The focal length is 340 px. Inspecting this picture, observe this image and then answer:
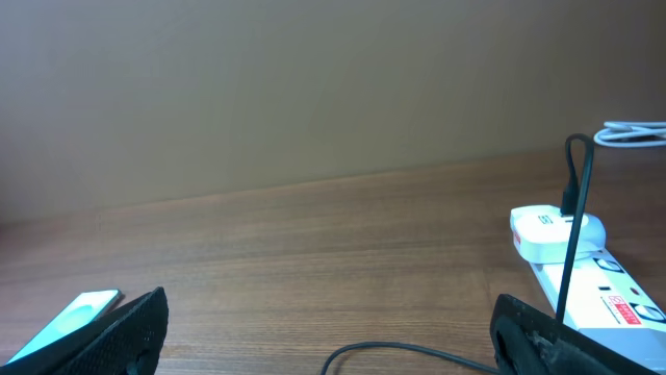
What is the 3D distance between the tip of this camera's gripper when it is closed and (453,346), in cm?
23.3

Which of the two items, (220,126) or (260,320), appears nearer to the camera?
(260,320)

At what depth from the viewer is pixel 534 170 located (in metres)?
0.511

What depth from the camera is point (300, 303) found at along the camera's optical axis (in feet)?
1.191

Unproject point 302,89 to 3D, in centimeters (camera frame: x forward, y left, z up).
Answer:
(58.0, 4.7, 16.7)

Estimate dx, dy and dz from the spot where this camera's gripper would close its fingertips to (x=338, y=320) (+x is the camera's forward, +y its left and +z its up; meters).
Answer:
(0.237, -0.009, -0.097)

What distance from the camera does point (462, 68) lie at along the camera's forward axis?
52.9 centimetres

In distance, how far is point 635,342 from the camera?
0.228 m

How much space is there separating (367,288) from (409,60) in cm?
36.3

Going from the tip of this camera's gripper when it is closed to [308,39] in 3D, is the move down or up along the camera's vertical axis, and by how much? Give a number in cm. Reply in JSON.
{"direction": "up", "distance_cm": 27.2}

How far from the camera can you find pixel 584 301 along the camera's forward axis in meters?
0.264

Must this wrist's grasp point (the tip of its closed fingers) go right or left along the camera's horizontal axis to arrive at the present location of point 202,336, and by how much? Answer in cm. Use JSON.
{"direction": "left", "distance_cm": 13.3}

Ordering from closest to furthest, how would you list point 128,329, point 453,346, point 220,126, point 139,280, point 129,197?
point 128,329
point 453,346
point 139,280
point 220,126
point 129,197

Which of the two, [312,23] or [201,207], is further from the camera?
[201,207]

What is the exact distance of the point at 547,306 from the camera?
0.294m

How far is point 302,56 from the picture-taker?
1.823ft

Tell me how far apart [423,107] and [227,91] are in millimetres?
343

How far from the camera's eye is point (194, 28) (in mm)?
559

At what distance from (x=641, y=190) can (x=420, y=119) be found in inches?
12.00

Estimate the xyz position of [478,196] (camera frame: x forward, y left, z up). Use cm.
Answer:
(47.9, -21.1, -1.4)

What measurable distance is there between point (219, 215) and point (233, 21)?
33.0cm

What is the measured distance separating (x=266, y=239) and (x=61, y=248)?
0.433m

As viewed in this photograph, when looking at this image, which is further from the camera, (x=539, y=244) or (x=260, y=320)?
(x=260, y=320)

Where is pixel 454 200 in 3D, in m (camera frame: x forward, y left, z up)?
(0.484, -0.179, -0.020)

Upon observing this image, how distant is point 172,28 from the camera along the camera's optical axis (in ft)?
1.851

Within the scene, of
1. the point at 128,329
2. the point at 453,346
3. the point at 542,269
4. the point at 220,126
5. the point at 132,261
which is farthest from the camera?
the point at 220,126

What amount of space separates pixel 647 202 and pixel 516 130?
211 millimetres
